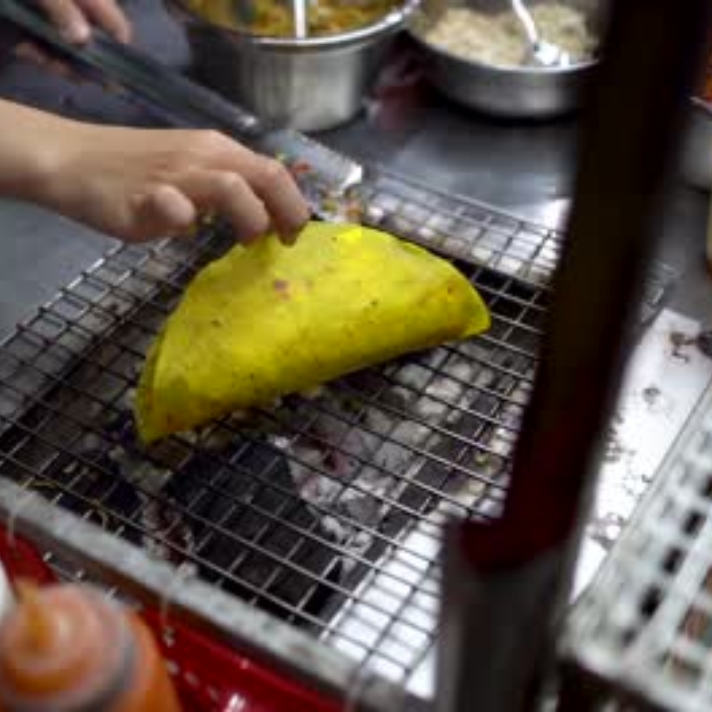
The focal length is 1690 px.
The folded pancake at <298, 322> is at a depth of 903 millimeters.
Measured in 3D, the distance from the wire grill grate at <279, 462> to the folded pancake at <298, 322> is 76 millimeters.
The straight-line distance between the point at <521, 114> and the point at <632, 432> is 297 millimeters.
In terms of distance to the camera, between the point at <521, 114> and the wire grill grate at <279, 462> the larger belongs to the point at <521, 114>.
